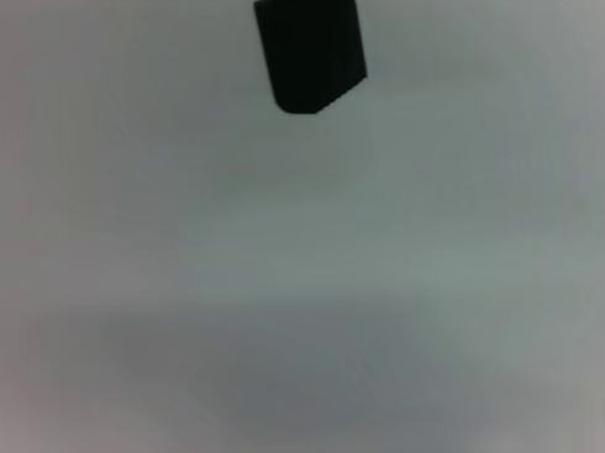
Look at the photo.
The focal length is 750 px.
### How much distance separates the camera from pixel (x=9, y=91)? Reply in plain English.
From the viewpoint of this photo, pixel (x=9, y=91) is 22.6 cm away.

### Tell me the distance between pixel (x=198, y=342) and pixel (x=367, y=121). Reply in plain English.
The vector from pixel (x=198, y=342) to pixel (x=367, y=121) has a length of 7.7 cm.

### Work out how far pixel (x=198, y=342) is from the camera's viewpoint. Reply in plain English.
The estimated depth of pixel (x=198, y=342) from the camera is 20.3 cm.

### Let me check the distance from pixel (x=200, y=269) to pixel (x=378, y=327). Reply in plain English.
From pixel (x=200, y=269) to pixel (x=378, y=327) it is 5.1 cm.

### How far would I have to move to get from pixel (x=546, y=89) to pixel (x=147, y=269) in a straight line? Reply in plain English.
In the real scene, pixel (x=546, y=89) and pixel (x=147, y=269) are separated by 12.1 cm, point to point.

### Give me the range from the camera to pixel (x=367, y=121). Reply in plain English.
Pixel (x=367, y=121) lies at roughly 21.2 cm from the camera.

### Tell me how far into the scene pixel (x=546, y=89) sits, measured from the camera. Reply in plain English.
The estimated depth of pixel (x=546, y=89) from the camera is 20.9 cm.

